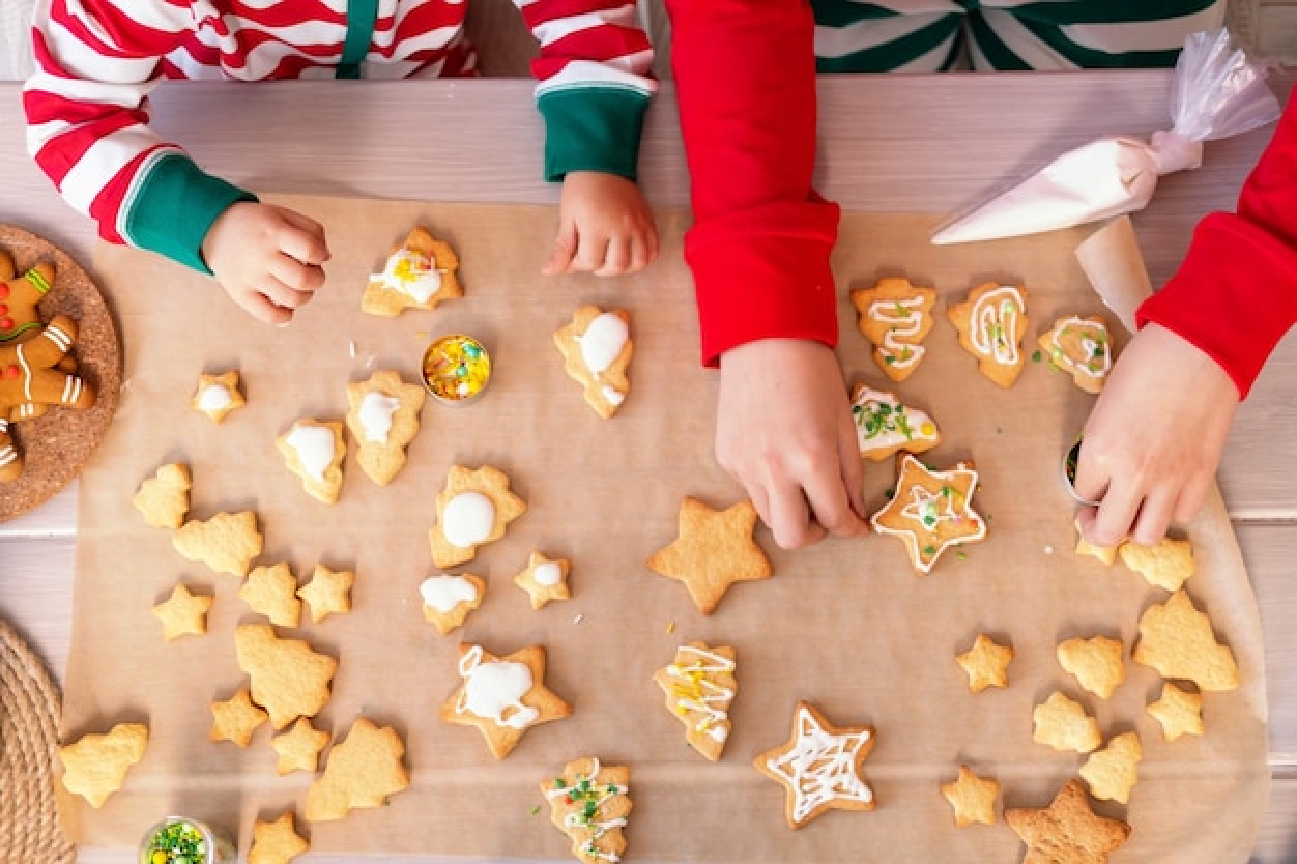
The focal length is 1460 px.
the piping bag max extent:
8.9 in
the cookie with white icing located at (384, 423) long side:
2.8 in
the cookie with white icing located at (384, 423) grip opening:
1.7 in
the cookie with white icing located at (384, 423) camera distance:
35.4 in
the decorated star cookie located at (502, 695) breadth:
2.8 in
